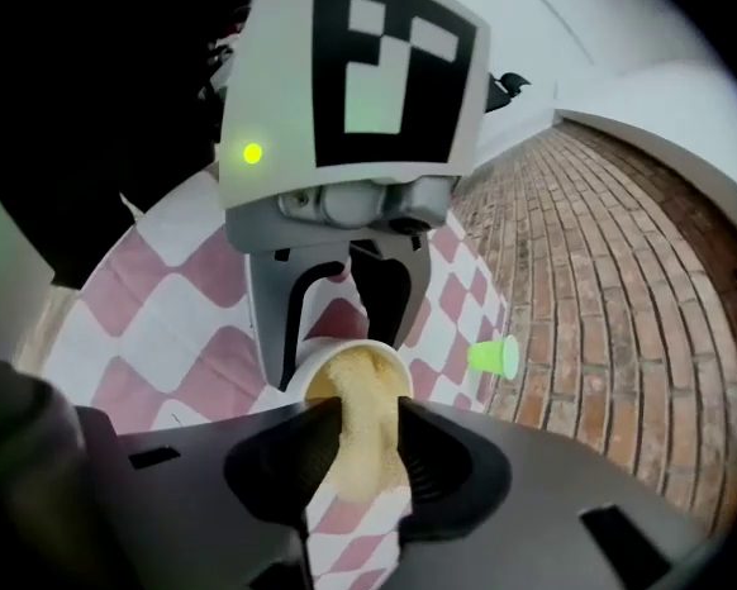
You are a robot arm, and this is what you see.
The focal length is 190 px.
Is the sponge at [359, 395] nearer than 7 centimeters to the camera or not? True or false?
false

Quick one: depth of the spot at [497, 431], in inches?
1.6 inches

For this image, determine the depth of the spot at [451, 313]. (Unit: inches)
12.8 inches

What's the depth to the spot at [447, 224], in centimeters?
37.5 centimeters

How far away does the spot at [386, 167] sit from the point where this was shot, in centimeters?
7.0 centimeters

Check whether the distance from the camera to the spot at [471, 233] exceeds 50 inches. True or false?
false

